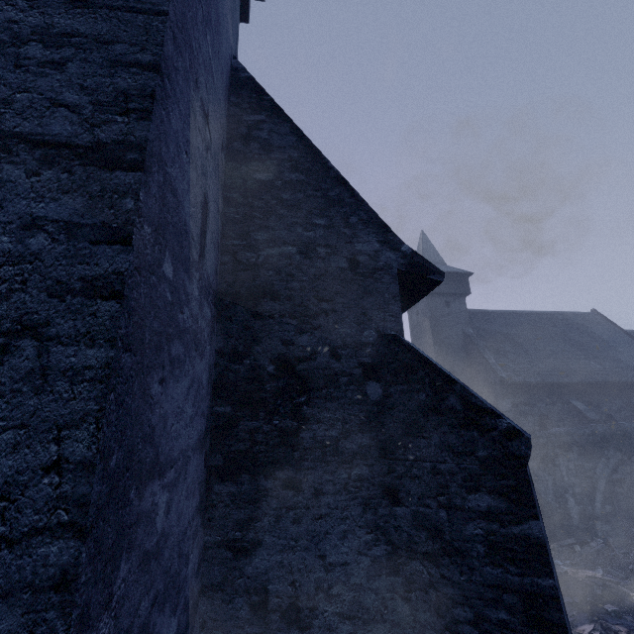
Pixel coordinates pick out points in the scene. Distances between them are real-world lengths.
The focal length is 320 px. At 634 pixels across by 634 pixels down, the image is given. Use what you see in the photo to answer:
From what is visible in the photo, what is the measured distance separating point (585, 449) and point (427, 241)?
17.4m

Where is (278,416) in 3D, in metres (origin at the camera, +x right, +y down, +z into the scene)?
(-0.44, 1.15, 3.67)

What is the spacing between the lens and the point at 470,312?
24469 millimetres

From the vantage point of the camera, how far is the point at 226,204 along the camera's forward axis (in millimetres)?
4504

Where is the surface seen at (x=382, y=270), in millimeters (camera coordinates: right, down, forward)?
(926, -648, 4457)

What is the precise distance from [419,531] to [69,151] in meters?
4.23

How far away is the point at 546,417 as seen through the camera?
729 inches

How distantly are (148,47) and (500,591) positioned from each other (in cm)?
501

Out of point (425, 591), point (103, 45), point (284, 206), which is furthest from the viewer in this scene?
point (284, 206)

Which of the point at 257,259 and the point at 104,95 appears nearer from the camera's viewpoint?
the point at 104,95

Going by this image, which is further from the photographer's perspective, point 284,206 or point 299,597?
point 284,206

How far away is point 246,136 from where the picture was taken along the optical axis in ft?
16.2

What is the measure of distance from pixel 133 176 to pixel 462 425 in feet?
11.5

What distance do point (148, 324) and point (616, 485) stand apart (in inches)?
912

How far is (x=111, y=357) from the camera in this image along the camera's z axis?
1352 mm

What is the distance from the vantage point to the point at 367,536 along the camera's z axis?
3.40m

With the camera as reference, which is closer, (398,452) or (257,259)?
(398,452)

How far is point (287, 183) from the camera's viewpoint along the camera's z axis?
4746 mm

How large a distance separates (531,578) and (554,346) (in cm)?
2399

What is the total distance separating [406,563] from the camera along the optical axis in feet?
10.8

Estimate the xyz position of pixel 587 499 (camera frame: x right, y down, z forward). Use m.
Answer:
(11.24, 7.59, 13.16)

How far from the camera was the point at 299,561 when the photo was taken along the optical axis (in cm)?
325

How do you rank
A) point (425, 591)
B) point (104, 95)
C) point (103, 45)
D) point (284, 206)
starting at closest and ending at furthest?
point (104, 95) < point (103, 45) < point (425, 591) < point (284, 206)
